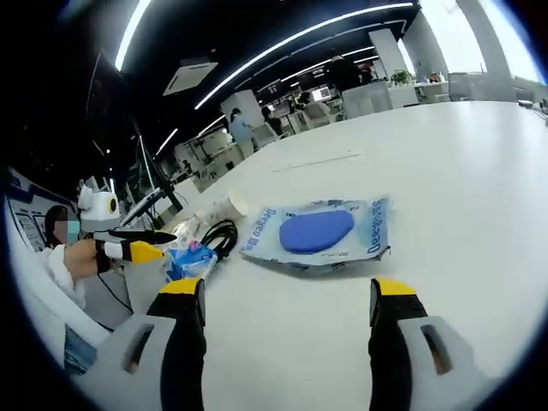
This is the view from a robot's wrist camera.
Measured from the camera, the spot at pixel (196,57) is 87.1 in away.
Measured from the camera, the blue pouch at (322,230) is 8.7 in away.
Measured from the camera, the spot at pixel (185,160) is 187.8 in away.
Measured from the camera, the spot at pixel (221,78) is 141.4 in away.
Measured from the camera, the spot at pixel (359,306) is 5.2 in away.
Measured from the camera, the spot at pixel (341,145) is 21.2 in away.
